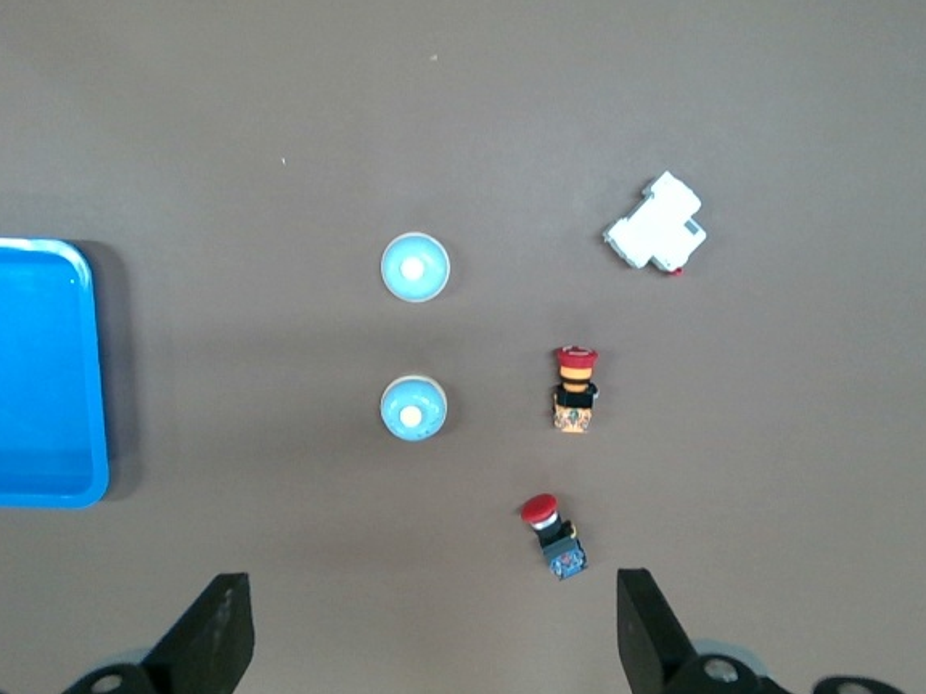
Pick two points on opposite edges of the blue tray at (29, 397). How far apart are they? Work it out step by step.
Actual span: about 26.4 cm
Edges: (32, 240), (32, 506)
Span in the image = 506 - 240 = 266 px
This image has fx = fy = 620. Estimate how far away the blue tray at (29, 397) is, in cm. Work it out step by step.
Depth = focal length * actual span / span in the image = 620 * 26.4 / 266 = 61.5 cm
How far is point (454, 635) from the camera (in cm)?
65.3
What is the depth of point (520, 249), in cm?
58.4
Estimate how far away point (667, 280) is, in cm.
58.2
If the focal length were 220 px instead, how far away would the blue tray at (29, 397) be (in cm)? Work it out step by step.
Depth = focal length * actual span / span in the image = 220 * 26.4 / 266 = 21.8 cm
